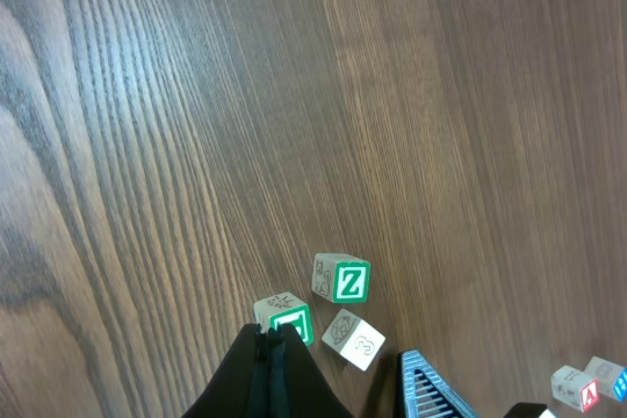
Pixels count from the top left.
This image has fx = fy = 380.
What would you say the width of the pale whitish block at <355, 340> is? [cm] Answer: Around 3.9 cm
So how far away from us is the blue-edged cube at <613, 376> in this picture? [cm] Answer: Around 42.2 cm
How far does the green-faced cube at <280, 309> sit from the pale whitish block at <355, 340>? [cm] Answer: Around 6.5 cm
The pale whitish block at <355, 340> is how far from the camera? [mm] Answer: Around 275 mm
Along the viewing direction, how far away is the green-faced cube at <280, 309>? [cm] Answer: Around 25.6 cm
